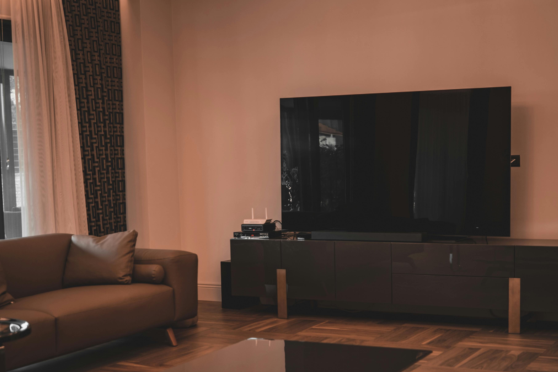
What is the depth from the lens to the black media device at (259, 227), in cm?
584.4
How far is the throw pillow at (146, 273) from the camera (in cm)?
475.0
